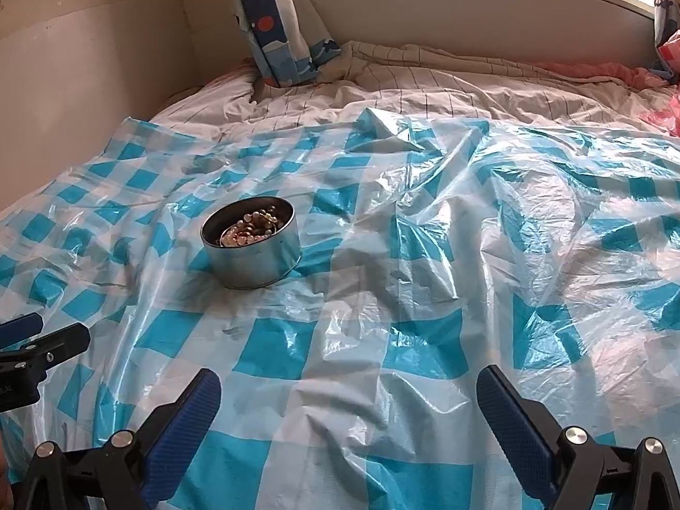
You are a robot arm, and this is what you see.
Determine the physical width of the metal tin.
=> about 3.4in
How far away does the metal tin sit from the point where this was shot?
=> about 11.0in
